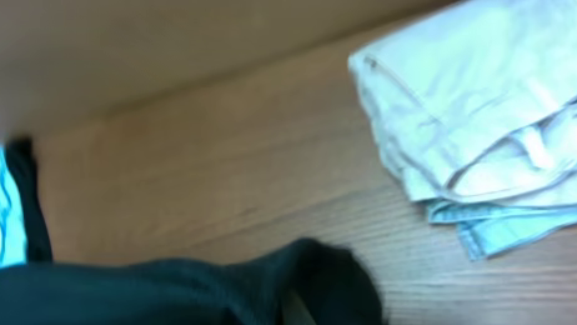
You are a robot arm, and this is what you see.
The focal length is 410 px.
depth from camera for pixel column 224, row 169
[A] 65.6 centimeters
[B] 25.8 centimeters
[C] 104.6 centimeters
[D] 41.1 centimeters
[A] 65.6 centimeters

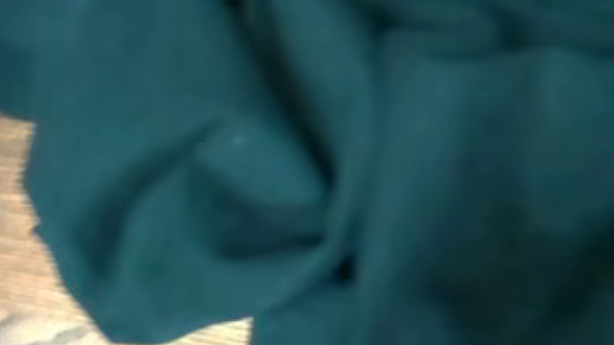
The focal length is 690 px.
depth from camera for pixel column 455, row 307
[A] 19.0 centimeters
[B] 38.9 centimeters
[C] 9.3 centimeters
[A] 19.0 centimeters

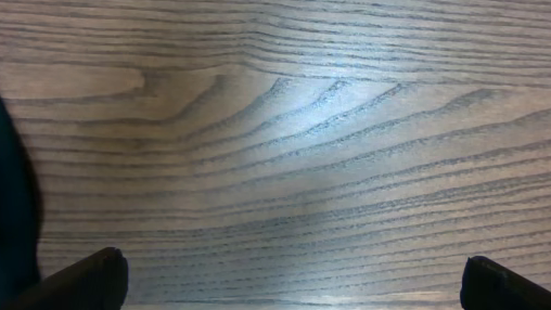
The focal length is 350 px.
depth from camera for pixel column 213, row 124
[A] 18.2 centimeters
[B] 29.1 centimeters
[A] 18.2 centimeters

